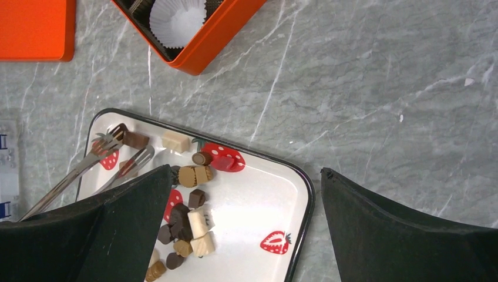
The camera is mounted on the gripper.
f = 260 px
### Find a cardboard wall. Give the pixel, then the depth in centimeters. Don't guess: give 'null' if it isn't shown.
null

